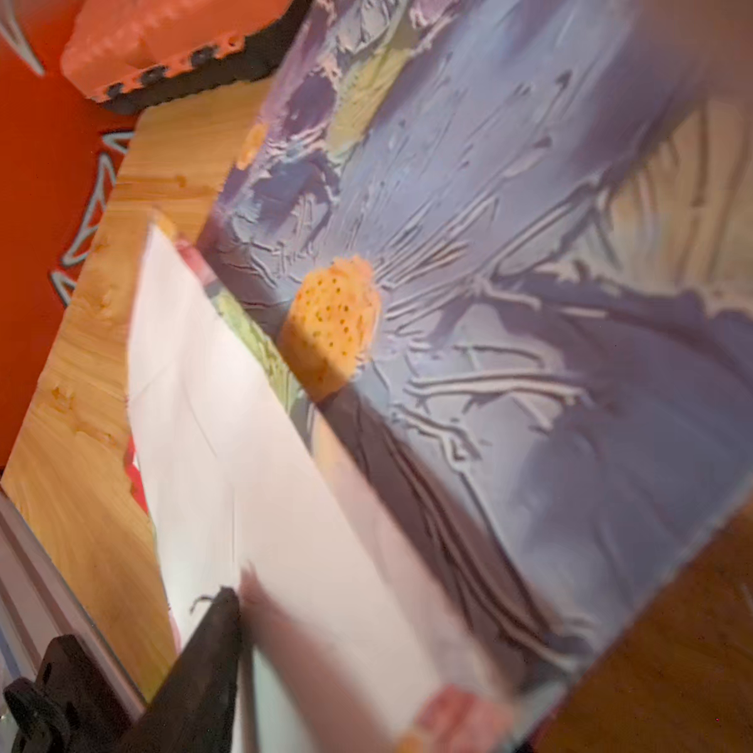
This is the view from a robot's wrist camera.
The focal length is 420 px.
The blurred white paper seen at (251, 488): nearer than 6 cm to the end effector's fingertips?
yes
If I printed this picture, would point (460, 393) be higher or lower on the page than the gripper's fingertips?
higher
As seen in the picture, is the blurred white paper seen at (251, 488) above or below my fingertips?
above
